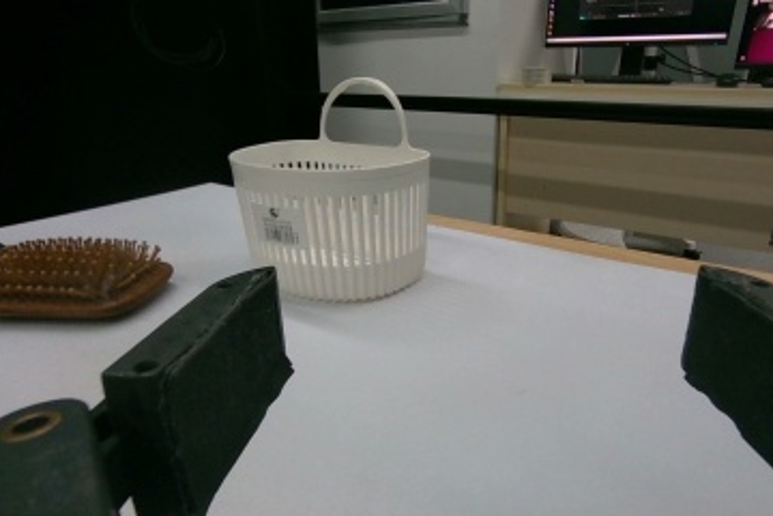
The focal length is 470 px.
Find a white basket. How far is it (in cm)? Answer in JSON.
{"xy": [331, 194], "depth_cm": 30.9}
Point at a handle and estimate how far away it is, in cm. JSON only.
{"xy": [366, 80], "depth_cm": 37.7}
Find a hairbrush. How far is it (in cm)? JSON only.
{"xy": [61, 278], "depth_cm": 32.4}
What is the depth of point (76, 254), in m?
0.350
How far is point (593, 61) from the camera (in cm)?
203.6
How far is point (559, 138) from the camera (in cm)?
142.9
